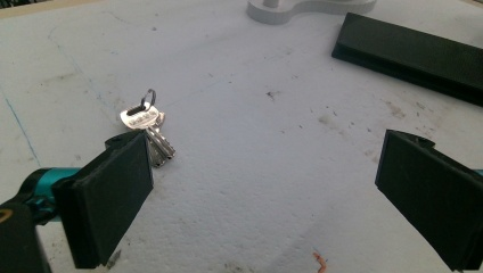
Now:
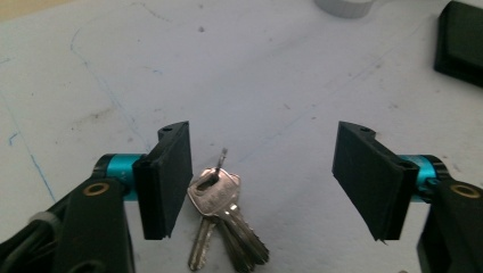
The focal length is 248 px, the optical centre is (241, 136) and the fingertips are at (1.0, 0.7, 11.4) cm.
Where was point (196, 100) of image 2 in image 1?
[141, 70]
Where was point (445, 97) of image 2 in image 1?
[337, 72]
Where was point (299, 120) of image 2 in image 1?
[218, 83]
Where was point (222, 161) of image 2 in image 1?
[153, 104]
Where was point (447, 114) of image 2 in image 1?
[335, 82]
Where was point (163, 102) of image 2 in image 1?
[115, 71]
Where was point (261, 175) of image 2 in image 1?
[182, 113]
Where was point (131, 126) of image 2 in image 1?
[88, 84]
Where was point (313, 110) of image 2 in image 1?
[231, 78]
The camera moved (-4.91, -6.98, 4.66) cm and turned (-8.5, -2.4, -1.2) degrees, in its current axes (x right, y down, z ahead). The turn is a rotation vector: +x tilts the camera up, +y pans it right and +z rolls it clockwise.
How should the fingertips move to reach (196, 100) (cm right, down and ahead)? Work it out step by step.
In image 1: (141, 70)
Lens distortion: small
With the camera's turn undone = (141, 70) rotated by (8.5, 2.4, 1.2) degrees = (150, 28)
Disparity in y = 28 - 100 = -72 px
Pixels from centre = 28 - 136 = -108 px
Depth = (focal length * move down - pixels from centre * move ahead) / disparity = (248 * (-6.98) - (-108) * 4.66) / (-72) = (-1731.04 - (-503.28)) / (-72) = -1227.76 / (-72) = 17.1 cm
Right of the camera = (x - centre x) * depth / focal length = (196 - 241) * 17.1 / 248 = -3.1 cm
Down from the camera = (y - centre y) * depth / focal length = (100 - 136) * 17.1 / 248 = -2.5 cm
From the fingertips = (right, down, depth) - fingertips = (-3.1, -2.5, 17.1) - (1.0, 0.7, 11.4) = (-4.1, -3.2, 5.7) cm
Would closing now pinch that exact spot? no
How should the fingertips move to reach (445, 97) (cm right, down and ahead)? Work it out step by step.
In image 1: (337, 72)
Lens distortion: small
With the camera's turn undone = (337, 72) rotated by (8.5, 2.4, 1.2) degrees = (356, 32)
Disparity in x = 356 - 445 = -89 px
Pixels from centre = 356 - 241 = 115 px
Depth = (focal length * move right - pixels from centre * move ahead) / disparity = (248 * (-4.91) - 115 * 4.66) / (-89) = (-1217.68 - 535.9) / (-89) = -1753.58 / (-89) = 19.7 cm
Right of the camera ~ 16.4 cm
Down from the camera ~ -3.2 cm
From the fingertips = (right, down, depth) - fingertips = (16.4, -3.2, 19.7) - (1.0, 0.7, 11.4) = (15.4, -3.9, 8.3) cm
Would closing now pinch that exact spot? no
